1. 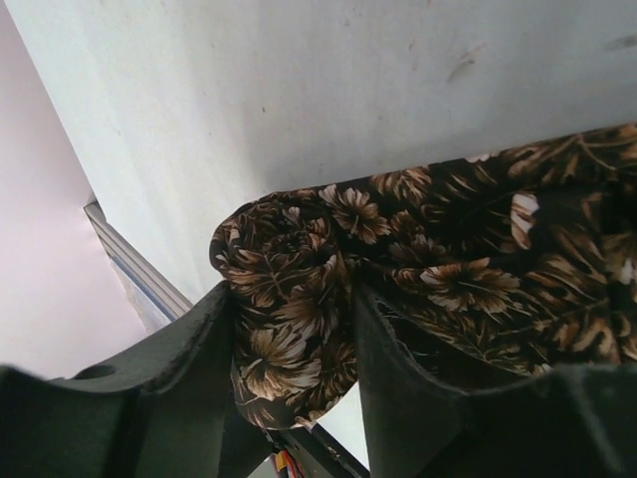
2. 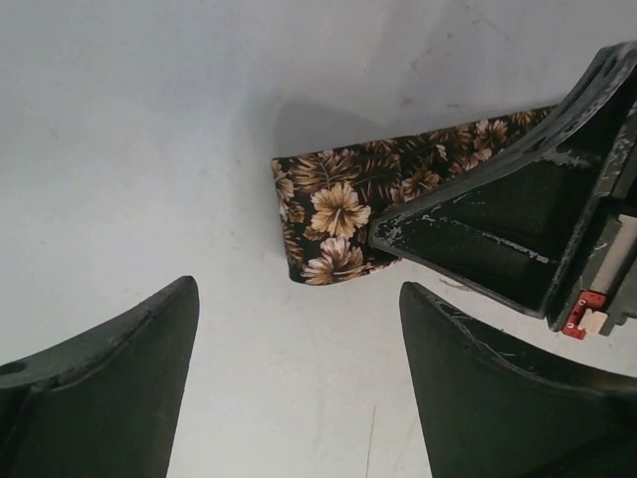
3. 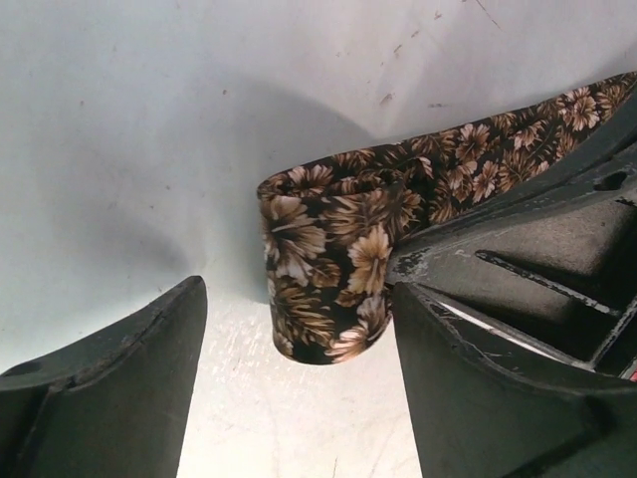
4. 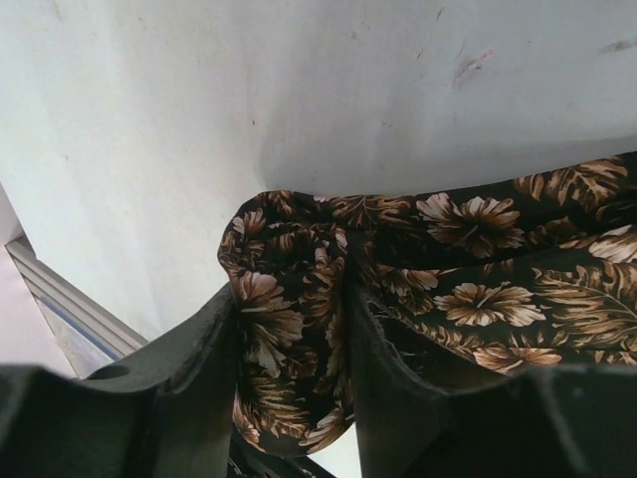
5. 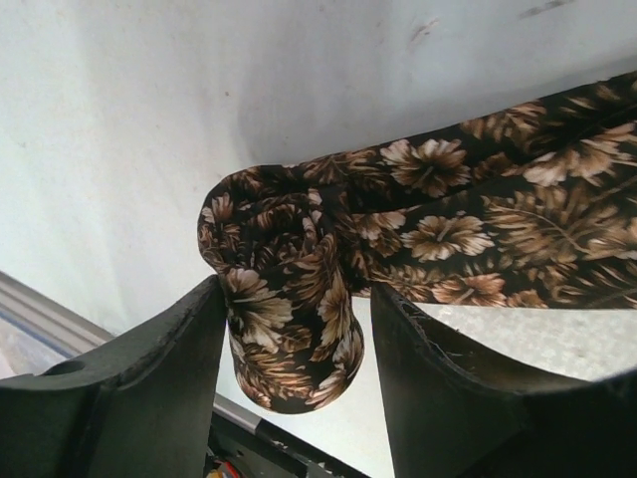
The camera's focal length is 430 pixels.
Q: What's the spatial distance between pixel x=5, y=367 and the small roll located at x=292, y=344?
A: 564 millimetres
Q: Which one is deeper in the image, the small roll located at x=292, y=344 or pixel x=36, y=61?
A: Pixel x=36, y=61
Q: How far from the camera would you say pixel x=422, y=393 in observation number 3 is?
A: 115 millimetres
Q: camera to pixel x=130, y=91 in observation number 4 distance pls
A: 177 millimetres
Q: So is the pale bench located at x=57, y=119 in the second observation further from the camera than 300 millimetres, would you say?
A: Nope
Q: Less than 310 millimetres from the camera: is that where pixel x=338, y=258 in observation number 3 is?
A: Yep
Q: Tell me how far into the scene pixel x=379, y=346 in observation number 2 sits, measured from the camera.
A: 263 millimetres
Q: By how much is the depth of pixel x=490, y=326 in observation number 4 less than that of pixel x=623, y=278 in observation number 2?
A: 22 millimetres
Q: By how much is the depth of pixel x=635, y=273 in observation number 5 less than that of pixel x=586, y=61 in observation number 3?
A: 141 millimetres
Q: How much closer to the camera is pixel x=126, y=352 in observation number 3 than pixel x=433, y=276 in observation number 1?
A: 24 millimetres
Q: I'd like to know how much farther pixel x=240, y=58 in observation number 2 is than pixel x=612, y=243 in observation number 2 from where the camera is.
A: 57 millimetres
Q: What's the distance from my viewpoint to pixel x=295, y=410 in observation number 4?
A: 129 millimetres
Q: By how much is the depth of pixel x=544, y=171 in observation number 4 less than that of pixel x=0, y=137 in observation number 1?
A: 297 millimetres
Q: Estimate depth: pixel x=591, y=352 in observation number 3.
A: 150 millimetres
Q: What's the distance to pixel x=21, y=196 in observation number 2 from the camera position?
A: 180 millimetres
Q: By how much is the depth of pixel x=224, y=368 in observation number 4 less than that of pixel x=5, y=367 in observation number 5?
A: 426 millimetres
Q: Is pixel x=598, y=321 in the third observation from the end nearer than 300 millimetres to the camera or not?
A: Yep
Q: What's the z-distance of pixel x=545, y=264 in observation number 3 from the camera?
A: 152 millimetres
